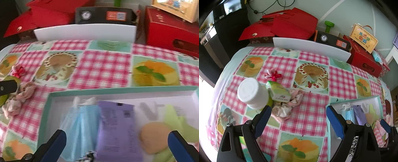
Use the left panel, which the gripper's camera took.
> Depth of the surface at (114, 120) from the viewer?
17.4 centimeters
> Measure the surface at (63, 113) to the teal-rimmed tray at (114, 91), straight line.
10.0 centimeters
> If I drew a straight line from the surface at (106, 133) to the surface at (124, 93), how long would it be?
8.3 centimeters
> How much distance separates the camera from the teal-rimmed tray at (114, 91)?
20.7 centimeters
